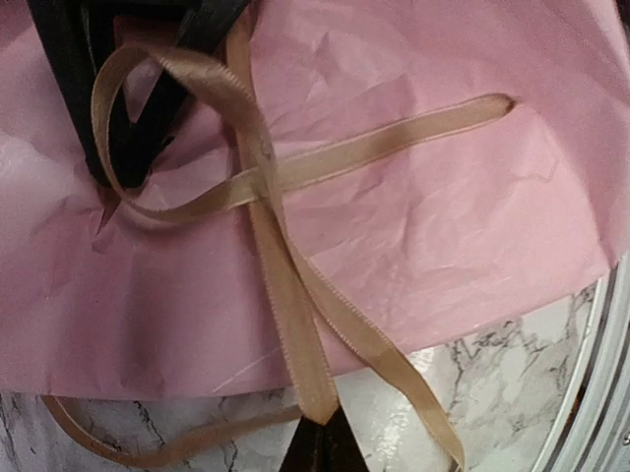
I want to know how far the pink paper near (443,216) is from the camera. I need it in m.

0.095 m.

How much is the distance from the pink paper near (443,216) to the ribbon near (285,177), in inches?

2.0 in.

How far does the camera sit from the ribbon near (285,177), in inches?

4.0 in.

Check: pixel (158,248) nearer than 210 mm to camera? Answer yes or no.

Yes.

